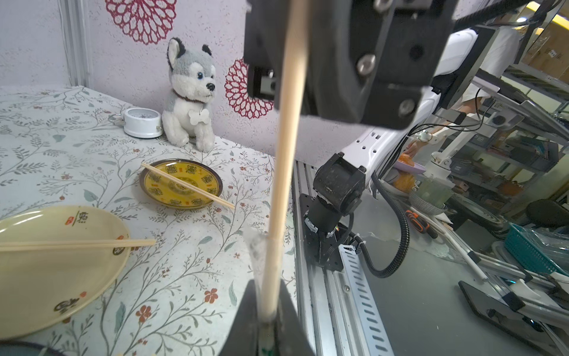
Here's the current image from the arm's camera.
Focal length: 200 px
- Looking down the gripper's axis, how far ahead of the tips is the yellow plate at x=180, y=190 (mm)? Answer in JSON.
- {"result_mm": 282}
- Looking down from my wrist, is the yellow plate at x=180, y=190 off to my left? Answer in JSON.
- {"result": true}
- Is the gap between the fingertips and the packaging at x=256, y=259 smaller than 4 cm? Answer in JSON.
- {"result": true}
